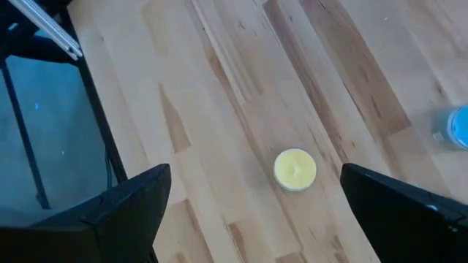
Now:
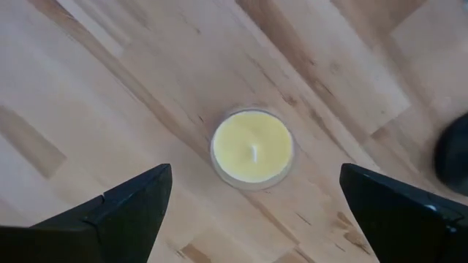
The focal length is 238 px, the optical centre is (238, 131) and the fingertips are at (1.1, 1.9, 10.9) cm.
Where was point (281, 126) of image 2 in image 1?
[313, 161]
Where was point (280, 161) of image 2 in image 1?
[306, 181]
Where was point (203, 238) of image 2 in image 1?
[244, 221]
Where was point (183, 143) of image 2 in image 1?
[256, 158]
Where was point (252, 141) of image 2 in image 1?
[296, 165]
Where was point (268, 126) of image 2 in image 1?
[305, 158]
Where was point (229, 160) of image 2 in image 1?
[281, 171]
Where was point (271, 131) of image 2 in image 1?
[306, 162]
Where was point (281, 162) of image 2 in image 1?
[306, 181]
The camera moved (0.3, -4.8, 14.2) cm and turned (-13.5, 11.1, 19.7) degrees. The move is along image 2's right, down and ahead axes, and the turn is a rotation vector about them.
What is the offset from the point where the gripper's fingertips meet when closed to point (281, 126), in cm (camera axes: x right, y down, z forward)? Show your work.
In image 1: (313, 161)
Lens distortion: small
Corrected for the turn = (313, 161) rotated by (13.5, -11.1, -19.7) degrees = (262, 87)
Disparity in y = 87 - 126 = -39 px
Pixels from centre = 87 - 131 = -44 px
Depth = (focal length * move down - pixels from centre * move ahead) / disparity = (238 * (-4.8) - (-44) * 14.2) / (-39) = (-1142.4 - (-624.8)) / (-39) = -517.6 / (-39) = 13.3 cm
Right of the camera = (x - centre x) * depth / focal length = (281 - 238) * 13.3 / 238 = 2.4 cm
Down from the camera = (y - centre y) * depth / focal length = (126 - 131) * 13.3 / 238 = -0.3 cm
From the fingertips = (right, down, depth) - fingertips = (2.4, -0.3, 13.3) - (1.1, 1.9, 10.9) = (1.3, -2.2, 2.4) cm
If I closed now, would that point be between the fingertips? no
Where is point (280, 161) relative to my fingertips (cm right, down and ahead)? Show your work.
In image 1: (306, 181)
Lens distortion: small
Corrected for the turn = (306, 181) rotated by (13.5, -11.1, -19.7) degrees = (261, 108)
Disparity in y = 108 - 161 = -53 px
Pixels from centre = 108 - 131 = -23 px
Depth = (focal length * move down - pixels from centre * move ahead) / disparity = (238 * (-4.8) - (-23) * 14.2) / (-53) = (-1142.4 - (-326.6)) / (-53) = -815.8 / (-53) = 15.4 cm
Right of the camera = (x - centre x) * depth / focal length = (280 - 238) * 15.4 / 238 = 2.7 cm
Down from the camera = (y - centre y) * depth / focal length = (161 - 131) * 15.4 / 238 = 1.9 cm
From the fingertips = (right, down, depth) - fingertips = (2.7, 1.9, 15.4) - (1.1, 1.9, 10.9) = (1.6, 0.0, 4.5) cm
If I closed now, would that point be between the fingertips? no
